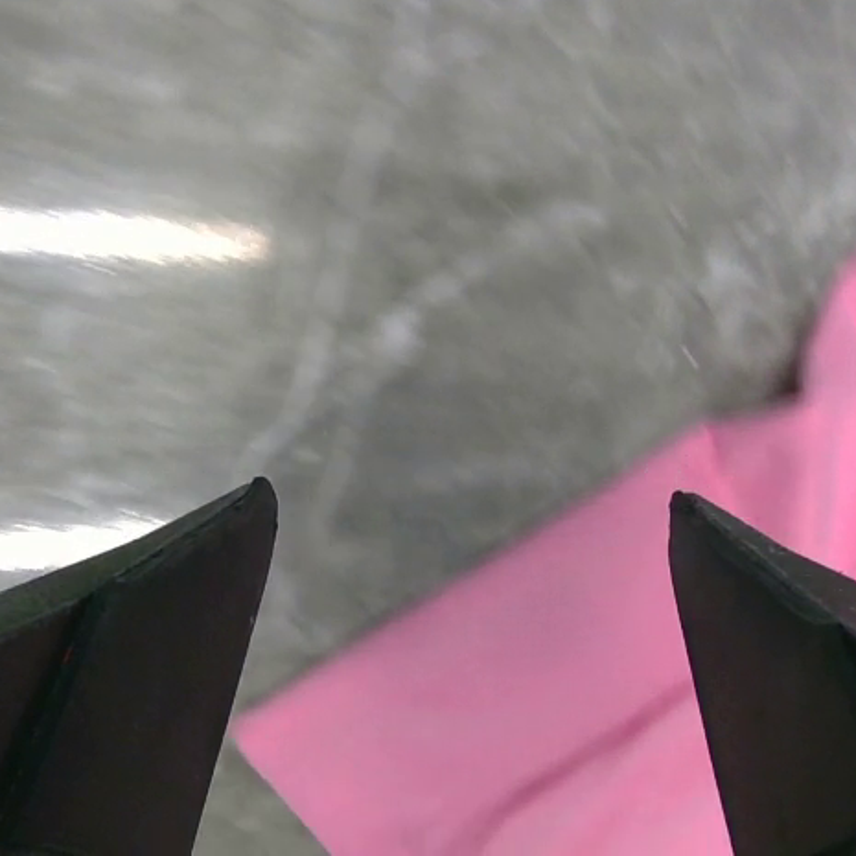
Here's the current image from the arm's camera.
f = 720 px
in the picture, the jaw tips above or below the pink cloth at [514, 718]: Above.
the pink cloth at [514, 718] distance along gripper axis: 0.011 metres.
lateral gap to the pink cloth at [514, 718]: Right by 0.012 metres.
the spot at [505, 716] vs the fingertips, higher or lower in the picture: Lower.
